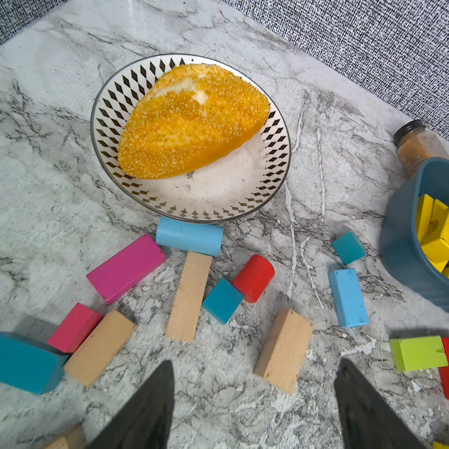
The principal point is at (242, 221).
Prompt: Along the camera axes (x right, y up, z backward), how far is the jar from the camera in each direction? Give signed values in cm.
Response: 23.8, 11.8, -36.1

